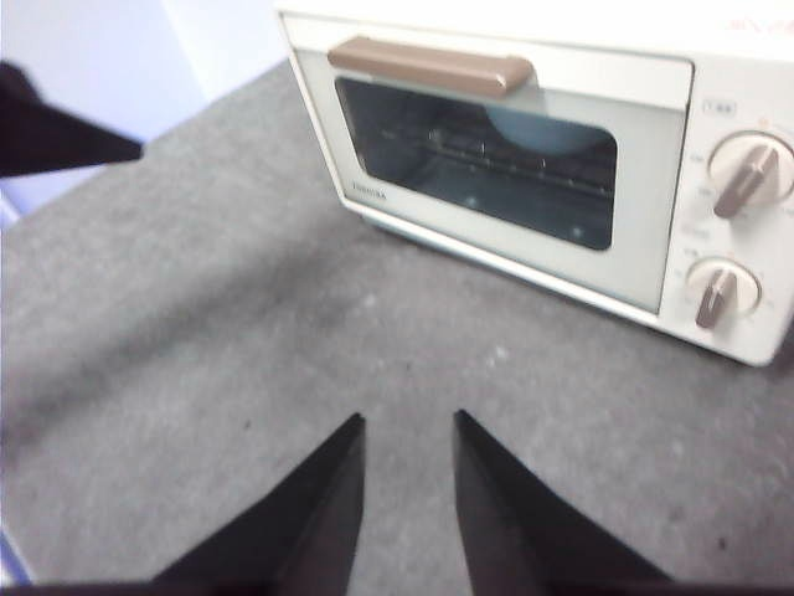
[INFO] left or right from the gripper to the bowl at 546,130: right
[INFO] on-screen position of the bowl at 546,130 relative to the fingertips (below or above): above
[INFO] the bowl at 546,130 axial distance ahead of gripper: 9.1 inches
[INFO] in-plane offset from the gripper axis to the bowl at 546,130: right: 3.1 inches, then up: 1.7 inches
